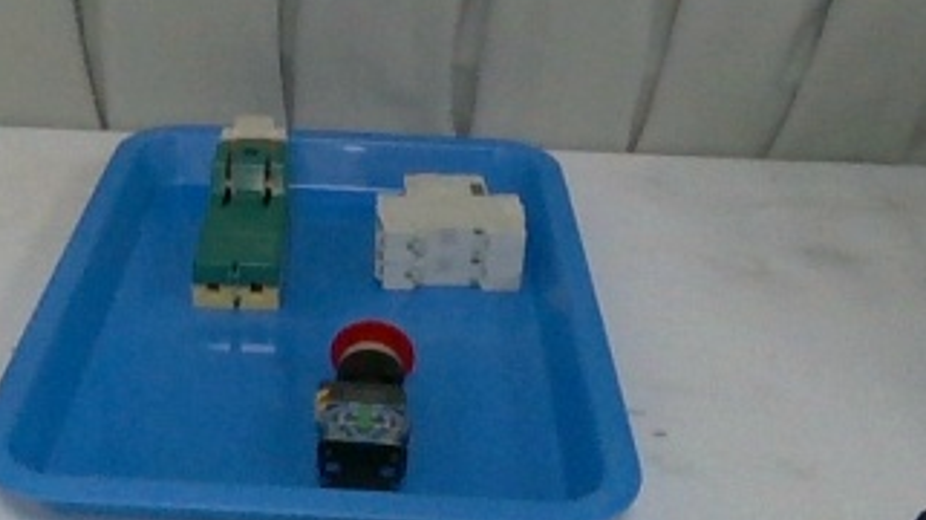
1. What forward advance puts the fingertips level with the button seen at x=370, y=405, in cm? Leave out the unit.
31
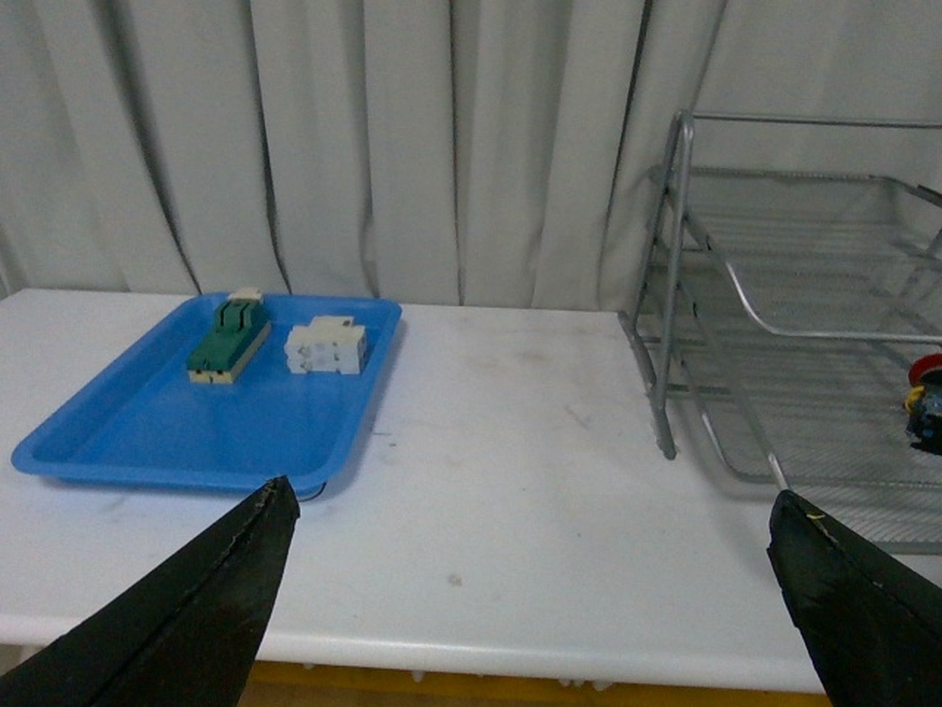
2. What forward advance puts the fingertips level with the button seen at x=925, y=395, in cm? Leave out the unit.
23
